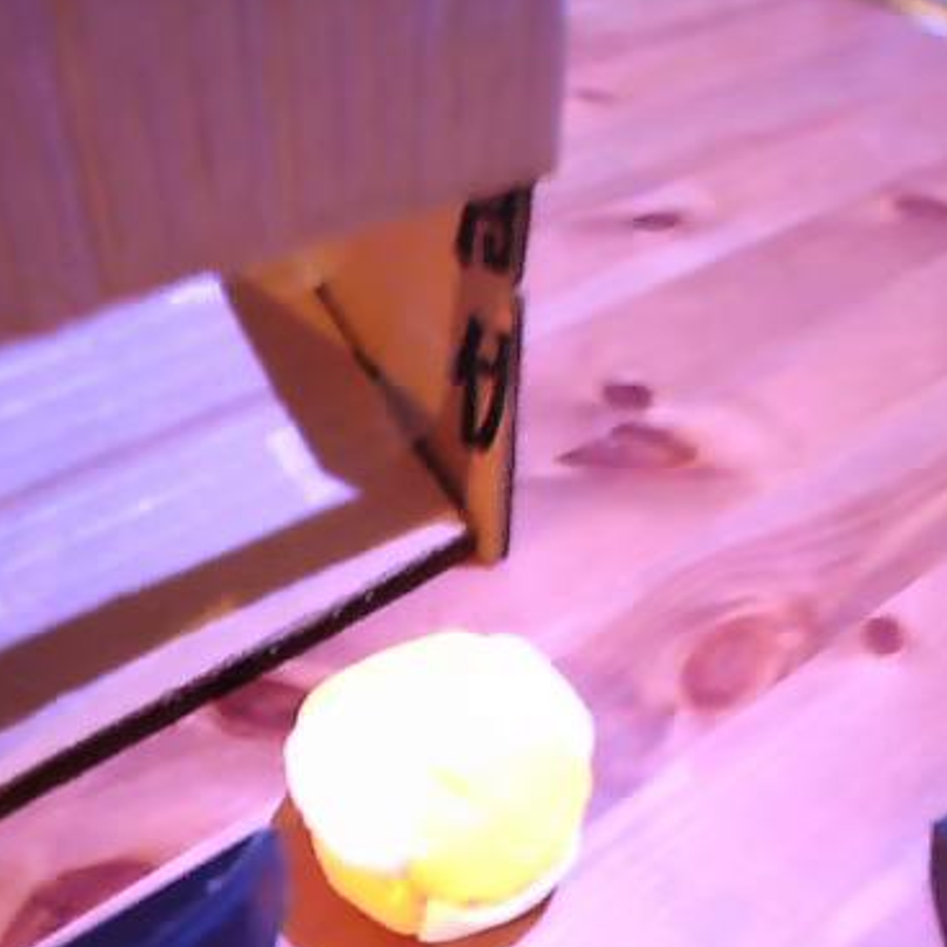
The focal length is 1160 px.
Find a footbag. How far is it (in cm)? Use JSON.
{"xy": [441, 773], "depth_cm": 20.3}
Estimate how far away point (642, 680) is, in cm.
27.2
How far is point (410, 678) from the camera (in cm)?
21.8
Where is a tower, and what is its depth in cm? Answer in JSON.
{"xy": [117, 258], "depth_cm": 17.4}
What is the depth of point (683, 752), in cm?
25.9
